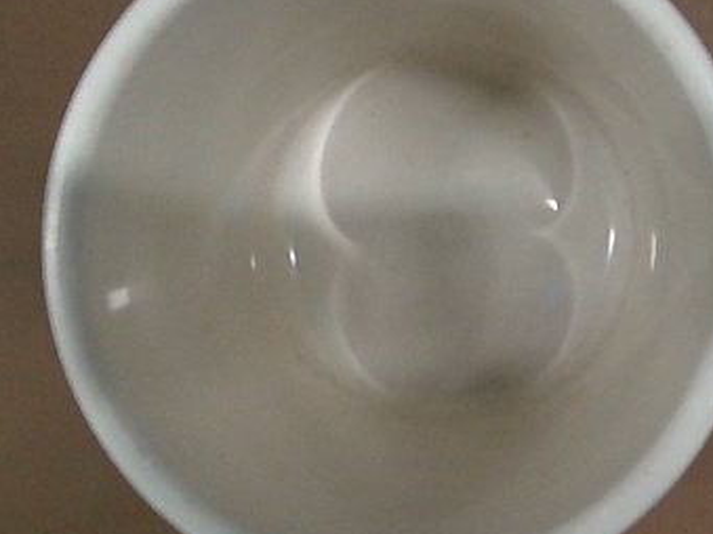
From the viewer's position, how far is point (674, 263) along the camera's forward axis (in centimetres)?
14.2

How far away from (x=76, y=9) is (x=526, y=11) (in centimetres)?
20.7

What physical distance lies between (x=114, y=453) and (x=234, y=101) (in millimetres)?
67

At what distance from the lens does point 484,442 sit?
0.555 feet

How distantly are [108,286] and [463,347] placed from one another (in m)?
0.09

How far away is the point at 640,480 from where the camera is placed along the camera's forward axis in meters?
0.11

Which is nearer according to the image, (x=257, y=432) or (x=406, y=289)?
(x=257, y=432)

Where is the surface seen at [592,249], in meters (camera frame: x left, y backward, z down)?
(-0.055, -0.185, -0.004)

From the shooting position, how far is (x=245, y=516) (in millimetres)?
124

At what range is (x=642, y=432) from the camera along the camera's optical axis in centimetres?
12.0

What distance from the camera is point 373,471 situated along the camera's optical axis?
155 millimetres

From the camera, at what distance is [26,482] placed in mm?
338

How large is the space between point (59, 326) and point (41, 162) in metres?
0.21

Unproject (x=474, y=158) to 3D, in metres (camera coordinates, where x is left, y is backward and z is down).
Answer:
(-0.028, -0.192, -0.026)

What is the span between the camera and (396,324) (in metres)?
0.20

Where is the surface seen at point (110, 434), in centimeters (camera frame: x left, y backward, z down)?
(3.4, -12.1, 2.3)

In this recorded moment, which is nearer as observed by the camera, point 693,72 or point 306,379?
point 693,72

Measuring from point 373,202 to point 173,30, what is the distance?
83 millimetres

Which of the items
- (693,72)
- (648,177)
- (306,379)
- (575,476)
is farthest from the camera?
(306,379)

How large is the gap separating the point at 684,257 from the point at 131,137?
92mm

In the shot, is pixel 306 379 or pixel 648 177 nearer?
pixel 648 177

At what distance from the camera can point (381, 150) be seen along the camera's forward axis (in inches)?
7.72

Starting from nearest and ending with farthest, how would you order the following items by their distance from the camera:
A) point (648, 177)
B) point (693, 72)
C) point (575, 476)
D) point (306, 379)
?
point (693, 72), point (575, 476), point (648, 177), point (306, 379)
